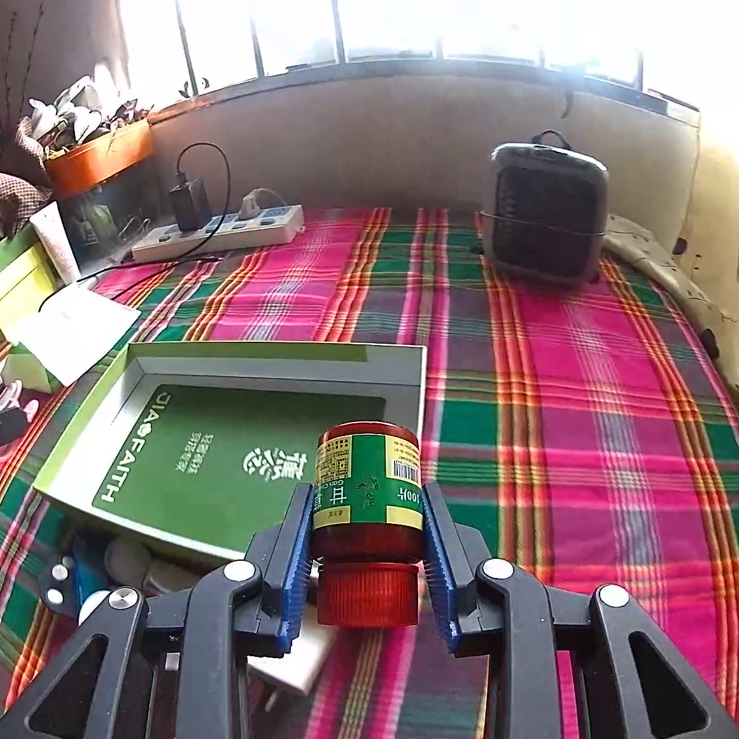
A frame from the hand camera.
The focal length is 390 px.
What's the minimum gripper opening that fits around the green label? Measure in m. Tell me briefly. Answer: It measures about 0.03 m.
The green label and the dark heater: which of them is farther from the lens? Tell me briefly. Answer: The dark heater.
